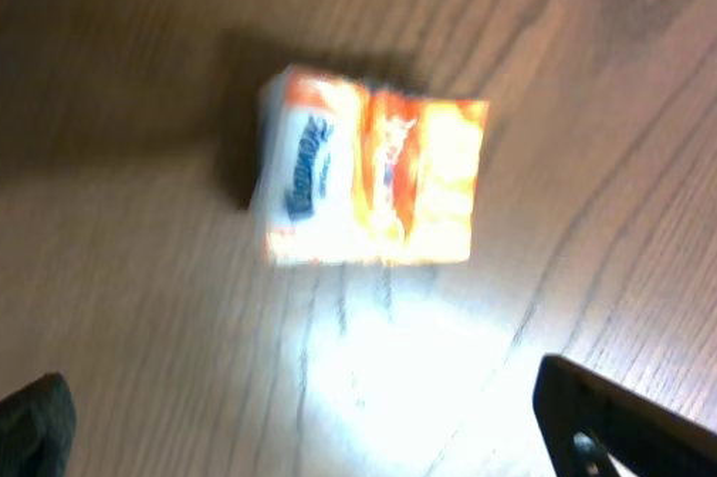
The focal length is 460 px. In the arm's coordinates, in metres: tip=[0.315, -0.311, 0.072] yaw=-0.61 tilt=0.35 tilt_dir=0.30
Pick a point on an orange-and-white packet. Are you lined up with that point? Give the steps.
Orange-and-white packet: at (371, 163)
Spot straight below the gripper: (245, 294)
Error right in the image ≈ 0.035 m
Error up in the image ≈ 0.049 m
Image right, in the arm's axes = (cos(yaw), sin(yaw)) = (cos(-0.61), sin(-0.61)) = (0.820, -0.573)
Image up, in the arm's axes = (-sin(yaw), cos(yaw)) = (0.573, 0.820)
Move = error right * image right + error up * image up = 0.035 * (0.820, -0.573) + 0.049 * (0.573, 0.820) = (0.057, 0.020) m
New position = tip + move = (0.315, -0.311) + (0.057, 0.020) = (0.372, -0.291) m
Distance to move = sqrt(0.057^2 + 0.020^2) = 0.060 m
Lined up (within 0.02 m)? 0.060 >= 0.02, so no
